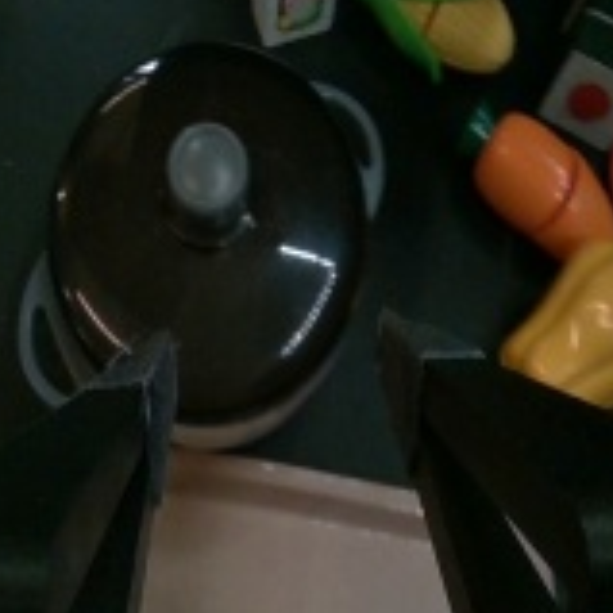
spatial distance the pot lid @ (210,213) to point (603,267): 7.6 in
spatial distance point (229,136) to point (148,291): 2.2 in
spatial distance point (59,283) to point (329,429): 5.5 in
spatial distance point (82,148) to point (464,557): 7.8 in
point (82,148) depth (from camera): 9.7 in
